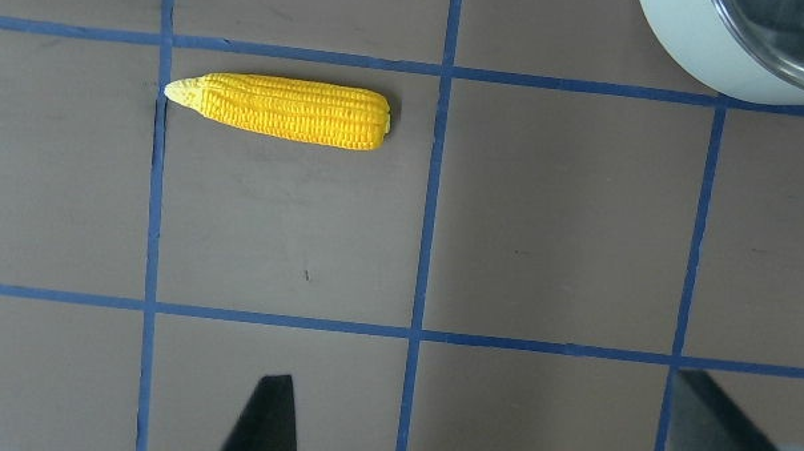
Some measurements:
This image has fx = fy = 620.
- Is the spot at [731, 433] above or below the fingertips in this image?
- The spot at [731, 433] appears below the fingertips in the image.
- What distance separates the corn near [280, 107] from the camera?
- 48.6 centimeters from the camera.
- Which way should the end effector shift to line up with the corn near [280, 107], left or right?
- Hmm, left.
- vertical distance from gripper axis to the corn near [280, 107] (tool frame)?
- Moving 6.9 centimeters up aligns it.
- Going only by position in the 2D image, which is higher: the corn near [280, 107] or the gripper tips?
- The corn near [280, 107] is higher in the 2D image.
